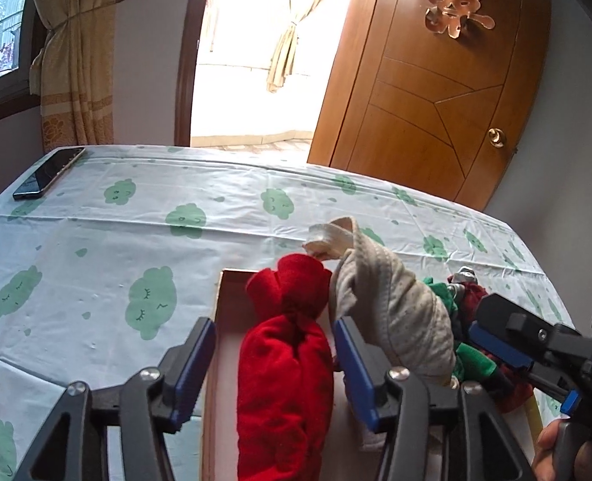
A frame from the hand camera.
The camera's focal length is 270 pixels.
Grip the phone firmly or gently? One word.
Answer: Gently
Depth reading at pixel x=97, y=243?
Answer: ~21.4 cm
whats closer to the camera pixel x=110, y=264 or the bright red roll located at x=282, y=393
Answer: the bright red roll located at x=282, y=393
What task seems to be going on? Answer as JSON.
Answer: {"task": "handling fabric items in a box"}
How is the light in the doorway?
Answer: Very bright, overexposed
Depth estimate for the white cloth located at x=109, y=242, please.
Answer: ~22.0 cm
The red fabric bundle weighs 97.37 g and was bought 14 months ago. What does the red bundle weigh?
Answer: The red bundle weighs 97.37 g.
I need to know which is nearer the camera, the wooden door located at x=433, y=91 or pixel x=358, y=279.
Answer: pixel x=358, y=279
